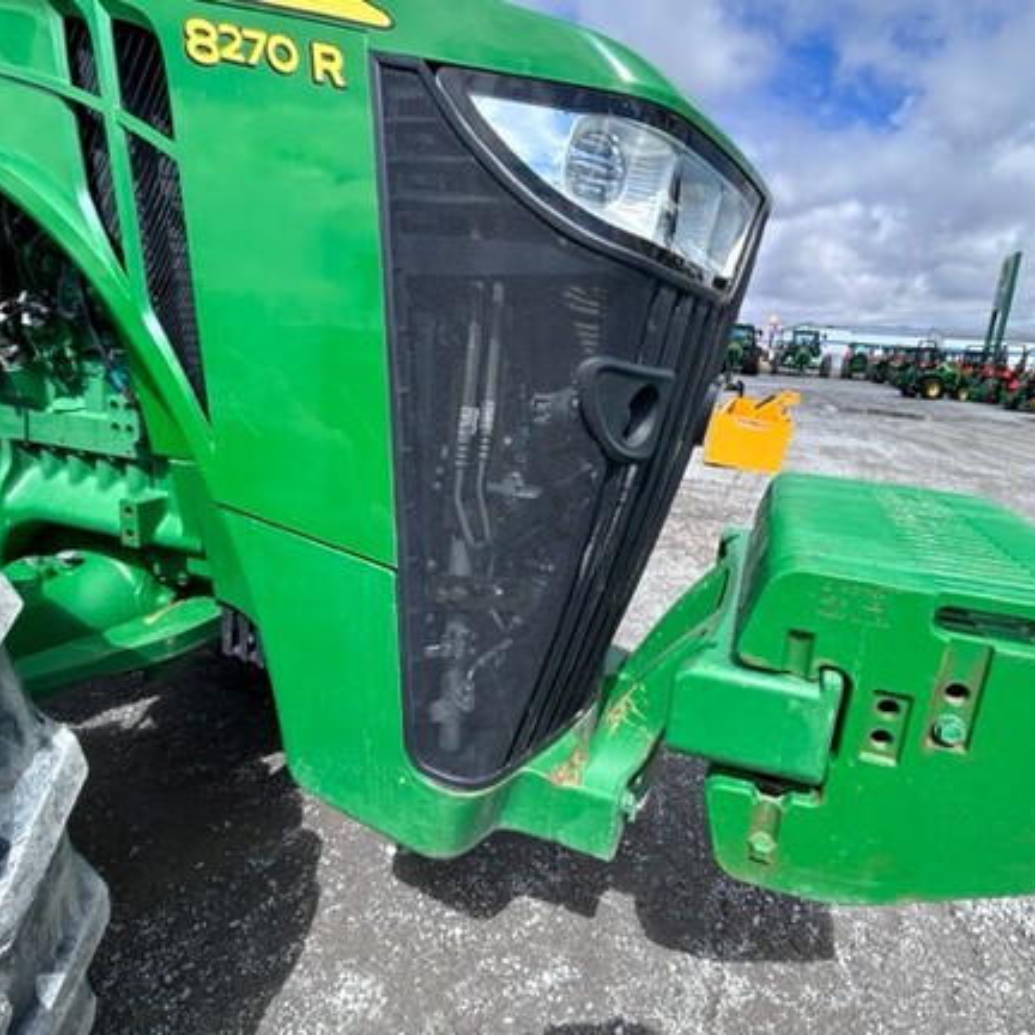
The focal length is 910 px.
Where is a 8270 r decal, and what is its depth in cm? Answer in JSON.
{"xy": [262, 51], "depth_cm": 119.8}
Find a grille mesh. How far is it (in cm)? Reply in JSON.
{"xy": [511, 449], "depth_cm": 132.4}
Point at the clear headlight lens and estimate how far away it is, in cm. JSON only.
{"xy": [631, 178], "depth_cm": 125.3}
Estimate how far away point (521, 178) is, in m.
1.20
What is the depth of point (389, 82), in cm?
117.2
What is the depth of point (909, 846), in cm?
125.9
